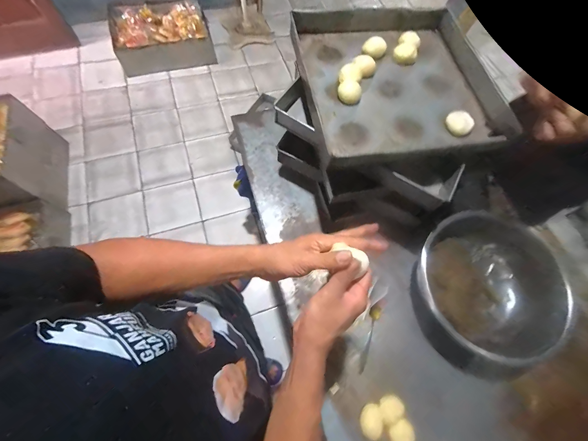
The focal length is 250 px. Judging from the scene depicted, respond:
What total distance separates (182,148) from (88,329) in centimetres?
177.2

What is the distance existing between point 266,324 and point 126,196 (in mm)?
1157

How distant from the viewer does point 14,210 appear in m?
1.289

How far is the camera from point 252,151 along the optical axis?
0.858 meters

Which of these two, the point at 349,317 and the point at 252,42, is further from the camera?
the point at 252,42

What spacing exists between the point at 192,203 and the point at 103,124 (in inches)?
37.77

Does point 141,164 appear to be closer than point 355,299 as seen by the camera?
No

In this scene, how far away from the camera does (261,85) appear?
224.9 centimetres

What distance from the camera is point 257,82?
2247 mm

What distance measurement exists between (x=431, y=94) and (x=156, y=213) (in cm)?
156.3

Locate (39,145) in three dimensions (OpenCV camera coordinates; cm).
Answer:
(-141.8, -41.8, 142.5)

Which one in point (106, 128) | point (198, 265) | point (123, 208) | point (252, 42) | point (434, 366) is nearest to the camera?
point (198, 265)

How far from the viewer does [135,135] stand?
1775mm

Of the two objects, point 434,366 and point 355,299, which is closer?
point 355,299

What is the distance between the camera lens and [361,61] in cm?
65.0

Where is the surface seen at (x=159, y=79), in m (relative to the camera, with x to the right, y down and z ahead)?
(-1.048, -1.106, 1.985)

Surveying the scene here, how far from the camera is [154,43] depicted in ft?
6.212

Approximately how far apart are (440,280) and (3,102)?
6.712 feet

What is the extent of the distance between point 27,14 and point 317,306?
9.434 feet

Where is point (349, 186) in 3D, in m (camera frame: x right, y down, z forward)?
(0.133, -0.080, 0.603)

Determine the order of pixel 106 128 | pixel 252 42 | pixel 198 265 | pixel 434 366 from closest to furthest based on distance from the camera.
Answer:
1. pixel 198 265
2. pixel 434 366
3. pixel 106 128
4. pixel 252 42

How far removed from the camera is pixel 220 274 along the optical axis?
0.358 m

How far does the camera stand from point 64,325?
191 millimetres
